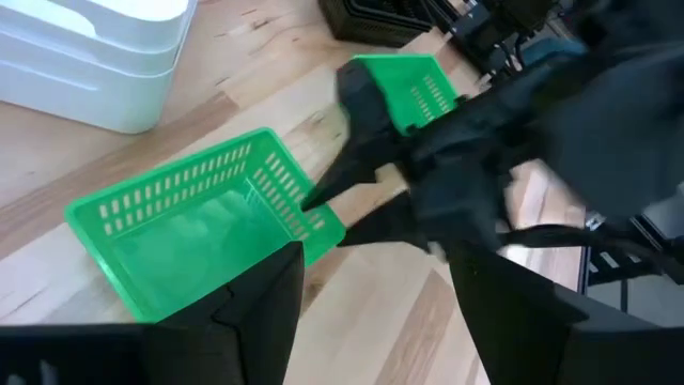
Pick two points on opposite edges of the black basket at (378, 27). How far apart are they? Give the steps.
True size ~ 15.2 cm
Opposite edges: (328, 23), (431, 23)
Size in the image = 431 - 328 = 103 px
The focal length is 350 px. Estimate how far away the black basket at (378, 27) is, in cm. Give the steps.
Distance from the camera = focal length * true size / size in the image = 350 * 15.2 / 103 = 51.7 cm
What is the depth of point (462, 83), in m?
0.607
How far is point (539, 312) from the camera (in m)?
0.064
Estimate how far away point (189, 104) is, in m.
0.324
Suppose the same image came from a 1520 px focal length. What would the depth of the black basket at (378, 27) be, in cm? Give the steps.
Distance from the camera = focal length * true size / size in the image = 1520 * 15.2 / 103 = 224.3 cm
